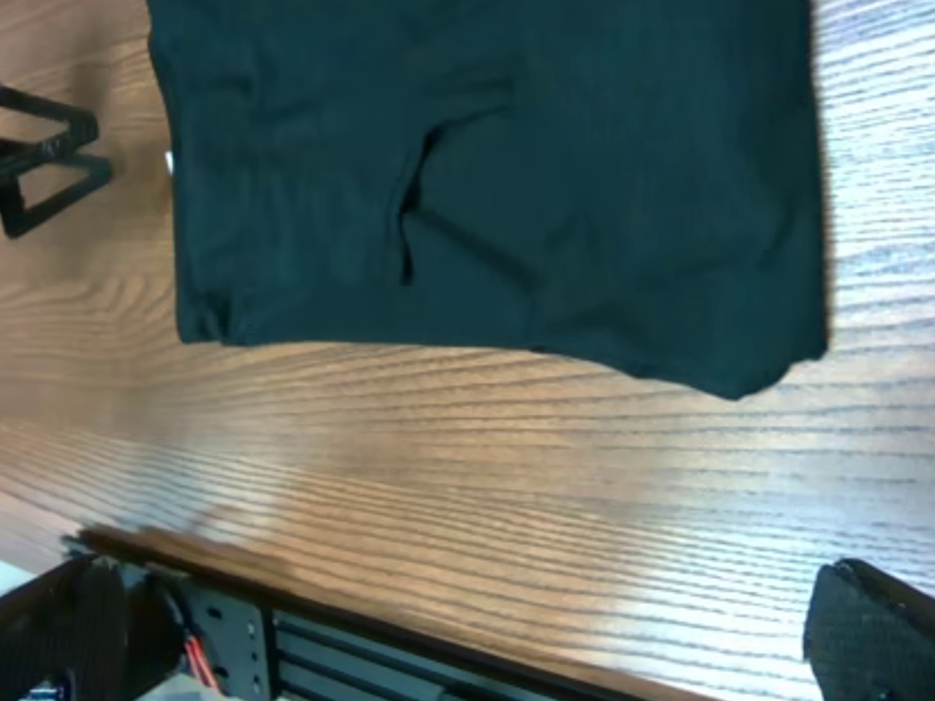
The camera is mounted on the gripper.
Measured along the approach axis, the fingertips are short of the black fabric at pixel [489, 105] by 27 cm.
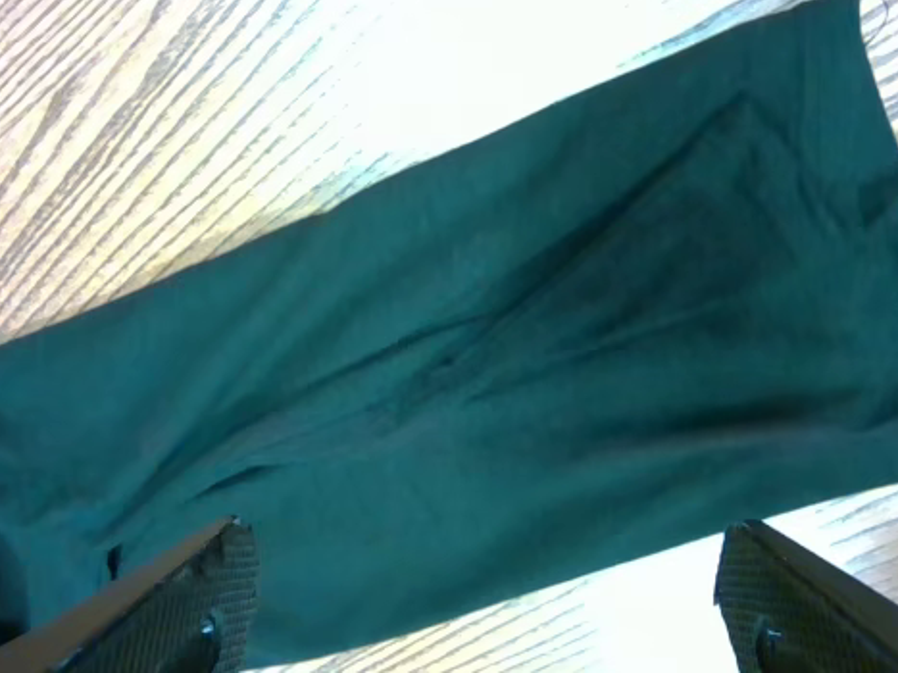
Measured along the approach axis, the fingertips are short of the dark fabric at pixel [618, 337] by 17 cm.
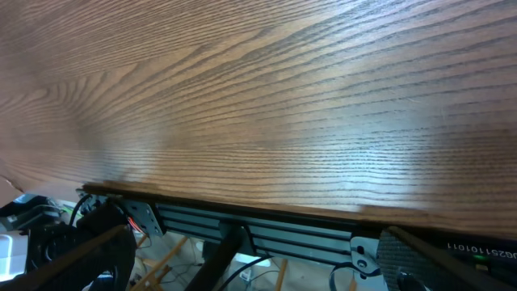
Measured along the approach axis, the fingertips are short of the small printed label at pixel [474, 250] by 8 cm.
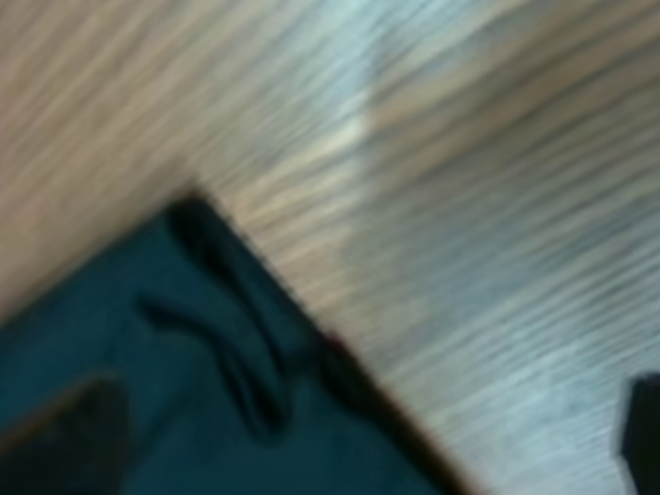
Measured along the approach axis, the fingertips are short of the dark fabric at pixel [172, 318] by 12 cm.
